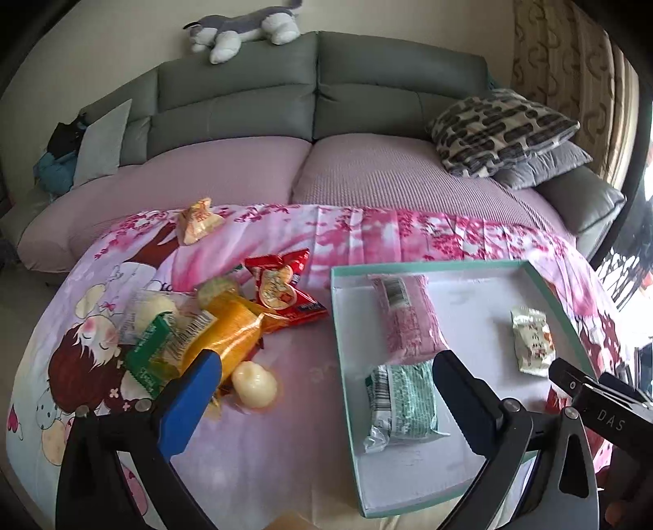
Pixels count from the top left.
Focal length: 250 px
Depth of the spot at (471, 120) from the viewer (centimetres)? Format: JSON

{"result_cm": 46.6}

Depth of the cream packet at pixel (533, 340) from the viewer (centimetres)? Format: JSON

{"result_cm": 19.4}

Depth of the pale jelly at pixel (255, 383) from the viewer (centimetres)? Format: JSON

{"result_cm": 17.4}

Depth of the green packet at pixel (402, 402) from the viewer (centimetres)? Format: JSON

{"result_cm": 16.2}

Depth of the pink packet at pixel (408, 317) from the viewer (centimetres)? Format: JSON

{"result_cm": 20.5}

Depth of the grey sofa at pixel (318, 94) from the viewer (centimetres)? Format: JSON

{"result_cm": 78.0}

